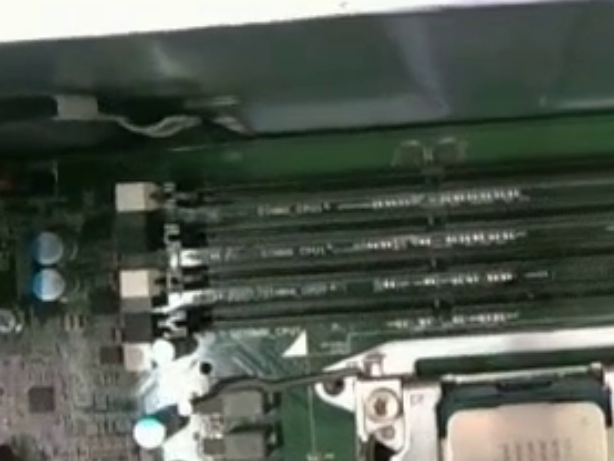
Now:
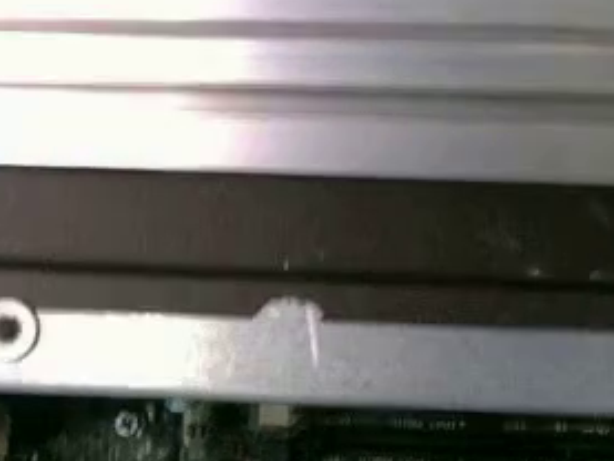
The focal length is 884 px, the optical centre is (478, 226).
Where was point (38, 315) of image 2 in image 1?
moved
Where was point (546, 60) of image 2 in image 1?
out of view
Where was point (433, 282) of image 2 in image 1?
out of view
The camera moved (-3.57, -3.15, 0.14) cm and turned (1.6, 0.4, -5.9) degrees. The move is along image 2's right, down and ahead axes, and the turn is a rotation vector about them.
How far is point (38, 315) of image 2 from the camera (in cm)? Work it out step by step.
In image 1: it moved, so can't triangulate
Estimated depth ≈ 7.1 cm
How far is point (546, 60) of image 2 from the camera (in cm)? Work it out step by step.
In image 1: out of view, so can't triangulate
Estimated depth ≈ 25.2 cm
